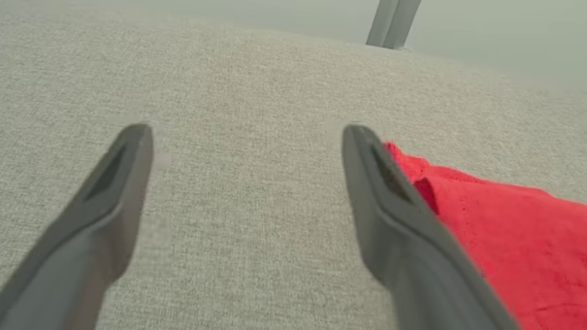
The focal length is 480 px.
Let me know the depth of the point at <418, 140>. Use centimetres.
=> 33.8 cm
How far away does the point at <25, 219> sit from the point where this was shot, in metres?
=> 0.212 m
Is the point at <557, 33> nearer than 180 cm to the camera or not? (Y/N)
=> Y
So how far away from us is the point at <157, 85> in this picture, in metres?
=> 0.319 m
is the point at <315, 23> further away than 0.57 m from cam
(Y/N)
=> Y
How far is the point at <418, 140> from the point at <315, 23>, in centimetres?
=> 49.6 cm
